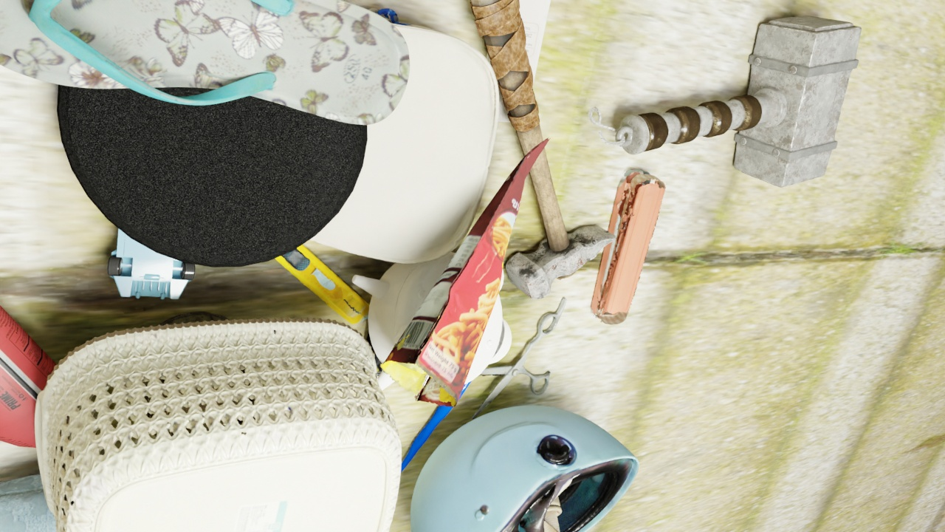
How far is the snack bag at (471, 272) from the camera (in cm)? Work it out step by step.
Edge pixels: (545, 141), (389, 376)
True size ≈ 22.8 cm
Apparent size = √((545 - 389)² + (376 - 141)²) = 282 px
Focal length ≈ 680 px
Depth = focal length × true size / apparent size = 680 × 22.8 / 282 = 55.0 cm
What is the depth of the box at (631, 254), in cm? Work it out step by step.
Edge pixels: (645, 171), (606, 323)
True size ≈ 17.8 cm
Apparent size = √((645 - 606)² + (323 - 171)²) = 157 px
Depth = focal length × true size / apparent size = 680 × 17.8 / 157 = 77.1 cm
